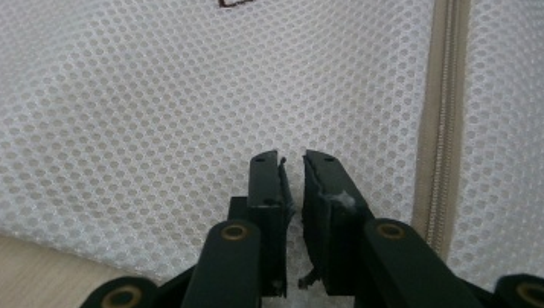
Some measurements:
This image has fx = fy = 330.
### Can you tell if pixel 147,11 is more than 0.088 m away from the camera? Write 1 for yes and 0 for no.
1

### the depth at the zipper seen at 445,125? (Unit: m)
0.136 m, roughly.

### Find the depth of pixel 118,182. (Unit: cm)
It's 11.1 cm away.

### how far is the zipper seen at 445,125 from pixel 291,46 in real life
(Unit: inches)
I'd say 3.1 in.

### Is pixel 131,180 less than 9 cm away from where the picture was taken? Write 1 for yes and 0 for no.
0

